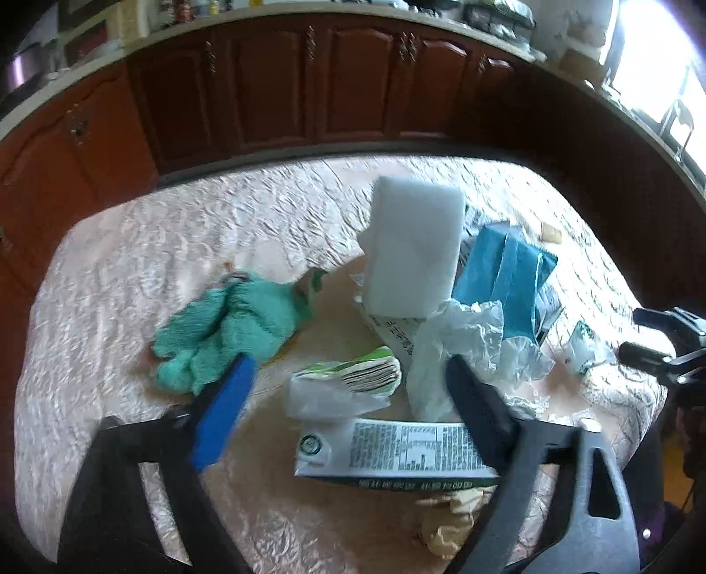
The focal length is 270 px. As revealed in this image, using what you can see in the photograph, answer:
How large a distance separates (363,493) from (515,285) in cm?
17.1

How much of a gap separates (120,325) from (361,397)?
0.23m

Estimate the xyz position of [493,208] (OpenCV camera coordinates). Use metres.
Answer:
(0.187, -0.108, 0.309)

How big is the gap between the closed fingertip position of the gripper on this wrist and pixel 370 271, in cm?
6.1

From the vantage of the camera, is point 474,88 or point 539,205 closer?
point 539,205

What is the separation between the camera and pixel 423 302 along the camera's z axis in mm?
173

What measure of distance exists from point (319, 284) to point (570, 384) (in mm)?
247

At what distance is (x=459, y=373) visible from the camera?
9.0 centimetres

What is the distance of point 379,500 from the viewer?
13.6cm

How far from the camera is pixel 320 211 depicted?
0.893 ft

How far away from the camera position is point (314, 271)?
176 mm

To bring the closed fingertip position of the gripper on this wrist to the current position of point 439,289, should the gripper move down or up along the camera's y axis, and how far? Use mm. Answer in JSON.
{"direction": "up", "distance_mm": 36}

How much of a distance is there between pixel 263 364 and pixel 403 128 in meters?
1.40

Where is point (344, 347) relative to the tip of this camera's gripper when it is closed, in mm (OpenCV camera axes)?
(-3, 6, 68)

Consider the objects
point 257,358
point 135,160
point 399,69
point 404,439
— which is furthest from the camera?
point 399,69

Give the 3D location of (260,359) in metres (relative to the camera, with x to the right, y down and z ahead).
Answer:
(-0.057, 0.043, 0.165)

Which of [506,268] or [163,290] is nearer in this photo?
[506,268]

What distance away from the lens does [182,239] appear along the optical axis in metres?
0.24

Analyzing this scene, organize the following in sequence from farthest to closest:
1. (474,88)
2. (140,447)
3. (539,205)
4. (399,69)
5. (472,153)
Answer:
(472,153), (474,88), (399,69), (539,205), (140,447)

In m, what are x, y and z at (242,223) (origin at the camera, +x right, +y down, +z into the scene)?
(-0.108, -0.069, 0.255)

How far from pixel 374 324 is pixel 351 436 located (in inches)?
3.47

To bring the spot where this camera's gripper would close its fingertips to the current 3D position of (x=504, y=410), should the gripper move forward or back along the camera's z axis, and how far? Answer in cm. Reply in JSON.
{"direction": "back", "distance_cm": 6.2}

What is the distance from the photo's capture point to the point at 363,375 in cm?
11.4

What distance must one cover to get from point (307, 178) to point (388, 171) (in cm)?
10.4

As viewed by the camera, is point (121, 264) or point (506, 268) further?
point (121, 264)

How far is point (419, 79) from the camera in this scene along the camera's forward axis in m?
0.97

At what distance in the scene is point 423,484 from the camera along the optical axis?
103 millimetres
